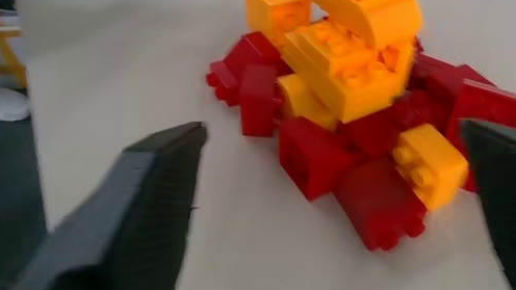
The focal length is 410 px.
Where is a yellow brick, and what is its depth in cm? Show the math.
Position in the image: (429, 161)
Edge pixels: (410, 180), (453, 145)
Size in pixels = √((453 − 410)² + (180 − 145)²) = 55 px
True size ≈ 2.7 cm
Depth = focal length × true size / size in pixels = 410 × 2.7 / 55 = 20.1 cm
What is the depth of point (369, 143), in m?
0.211
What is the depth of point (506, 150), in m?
0.081
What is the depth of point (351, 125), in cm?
21.6
